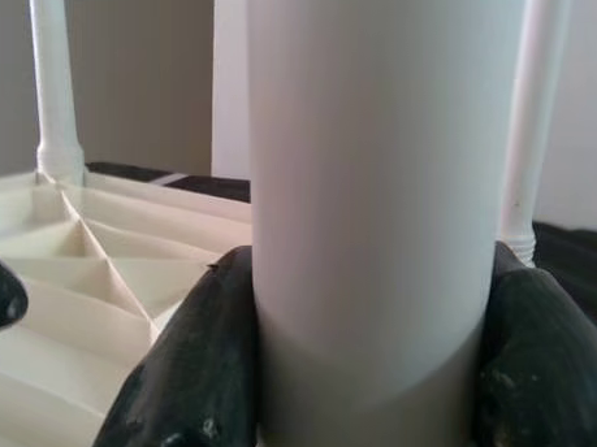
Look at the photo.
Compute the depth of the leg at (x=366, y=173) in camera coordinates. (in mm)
Roughly 59 mm from the viewpoint.
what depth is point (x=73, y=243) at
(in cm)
Depth: 34.7 cm.
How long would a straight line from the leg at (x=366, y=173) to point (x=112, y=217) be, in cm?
About 37.9 cm apart.
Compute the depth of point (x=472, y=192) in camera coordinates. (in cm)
The camera is 6.2 cm from point (x=472, y=192).
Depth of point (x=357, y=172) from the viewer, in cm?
It's roughly 5.9 cm from the lens.
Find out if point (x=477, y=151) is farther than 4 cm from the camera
yes
